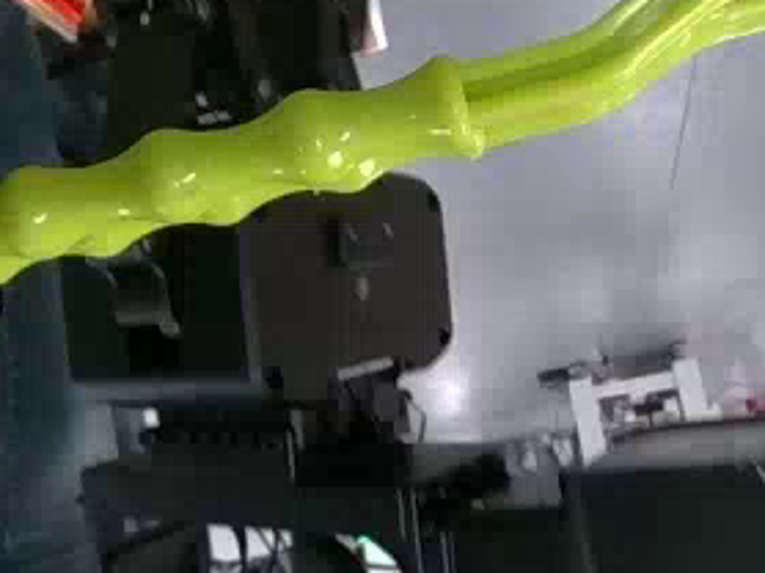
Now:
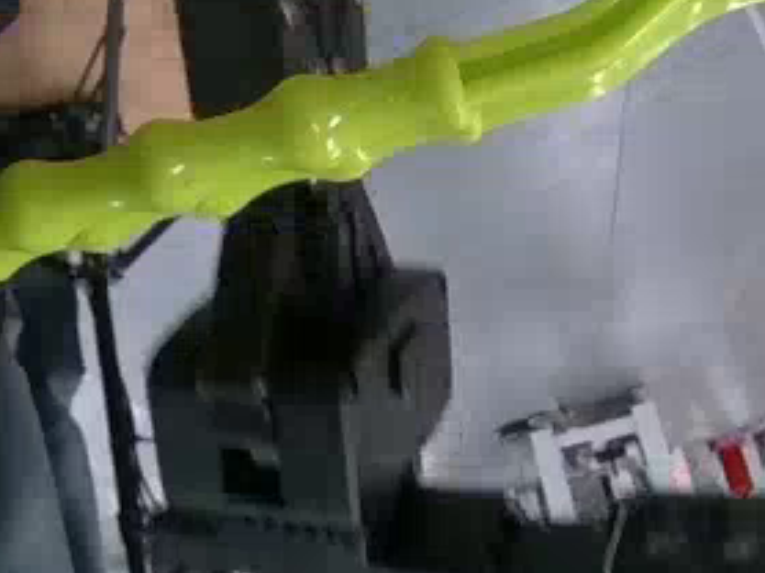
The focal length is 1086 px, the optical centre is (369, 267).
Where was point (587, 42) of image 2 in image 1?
moved
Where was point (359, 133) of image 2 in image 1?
moved
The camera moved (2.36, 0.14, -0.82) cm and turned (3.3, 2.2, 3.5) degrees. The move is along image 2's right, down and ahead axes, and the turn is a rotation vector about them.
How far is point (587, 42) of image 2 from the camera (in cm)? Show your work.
In image 1: it moved, so can't triangulate
Estimated depth ≈ 14.2 cm
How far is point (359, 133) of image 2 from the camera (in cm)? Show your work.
In image 1: it moved, so can't triangulate
Estimated depth ≈ 14.2 cm
